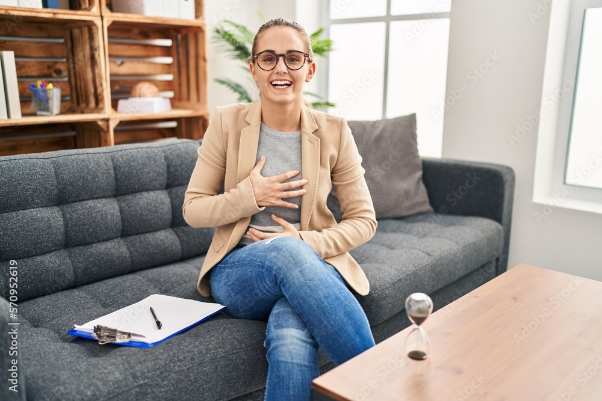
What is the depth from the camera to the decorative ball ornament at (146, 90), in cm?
275.8
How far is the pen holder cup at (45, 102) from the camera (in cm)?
237.3
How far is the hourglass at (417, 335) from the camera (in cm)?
112.6
